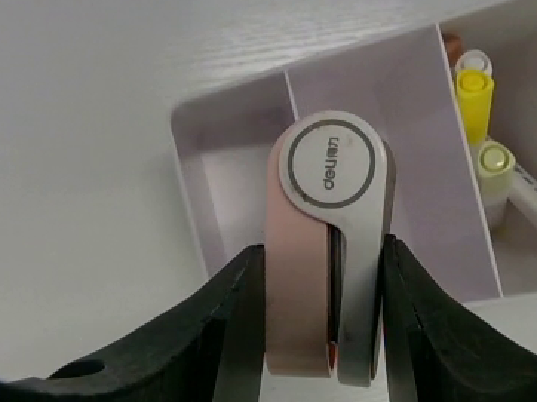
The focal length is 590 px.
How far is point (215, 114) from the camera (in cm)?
23.8
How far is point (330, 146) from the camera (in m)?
0.142
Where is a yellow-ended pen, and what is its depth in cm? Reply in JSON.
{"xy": [472, 85], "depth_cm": 19.5}
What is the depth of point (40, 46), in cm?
28.7
